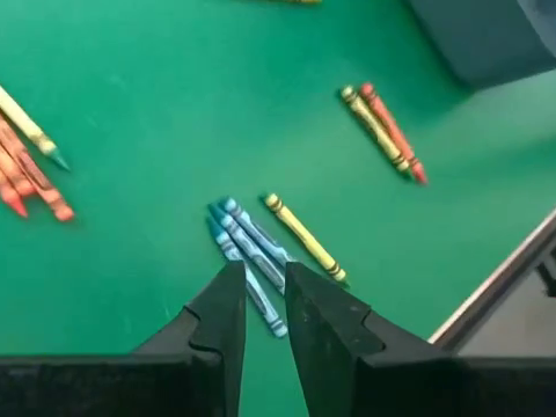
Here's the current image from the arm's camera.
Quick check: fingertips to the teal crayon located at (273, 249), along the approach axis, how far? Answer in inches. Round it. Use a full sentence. Projected onto the approach axis, the distance from the fingertips to the teal crayon located at (273, 249) comes to 5 inches.
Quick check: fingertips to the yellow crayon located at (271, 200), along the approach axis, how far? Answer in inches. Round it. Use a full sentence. Projected onto the approach axis, the distance from the fingertips to the yellow crayon located at (271, 200) comes to 6 inches.
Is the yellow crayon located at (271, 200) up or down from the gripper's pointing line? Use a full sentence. To aim directly at the yellow crayon located at (271, 200), the end effector must shift, in its own frame, down.
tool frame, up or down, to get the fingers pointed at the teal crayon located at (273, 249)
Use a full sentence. In the gripper's frame, the vertical direction toward the teal crayon located at (273, 249) is down.
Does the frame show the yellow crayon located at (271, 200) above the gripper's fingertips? Yes.
